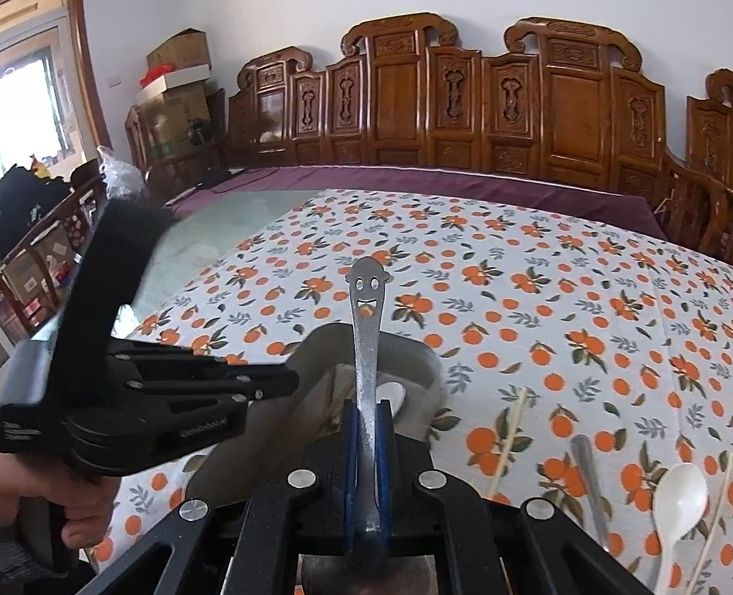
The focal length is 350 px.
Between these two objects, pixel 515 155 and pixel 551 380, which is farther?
pixel 515 155

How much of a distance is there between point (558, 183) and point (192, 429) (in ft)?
4.169

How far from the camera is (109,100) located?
144.9 centimetres

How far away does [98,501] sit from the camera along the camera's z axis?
112 mm

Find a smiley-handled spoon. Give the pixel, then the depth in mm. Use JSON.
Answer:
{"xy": [366, 330], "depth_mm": 143}

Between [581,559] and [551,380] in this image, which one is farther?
[551,380]

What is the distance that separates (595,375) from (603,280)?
0.615 feet

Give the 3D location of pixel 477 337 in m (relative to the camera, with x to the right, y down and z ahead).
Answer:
(0.118, 0.041, 0.352)

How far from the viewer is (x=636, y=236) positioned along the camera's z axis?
498 mm

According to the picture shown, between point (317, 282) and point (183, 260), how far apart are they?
1.119ft

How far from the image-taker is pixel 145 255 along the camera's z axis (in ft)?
0.353

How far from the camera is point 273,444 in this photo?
27.3 cm

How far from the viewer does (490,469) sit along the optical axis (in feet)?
0.760

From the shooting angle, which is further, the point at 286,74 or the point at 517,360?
the point at 286,74

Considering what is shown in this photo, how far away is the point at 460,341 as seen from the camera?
13.86 inches

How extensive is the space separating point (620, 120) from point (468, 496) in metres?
1.351

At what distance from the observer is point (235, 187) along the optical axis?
57.77 inches

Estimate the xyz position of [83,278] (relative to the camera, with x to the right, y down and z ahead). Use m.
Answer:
(-0.099, -0.009, 0.092)
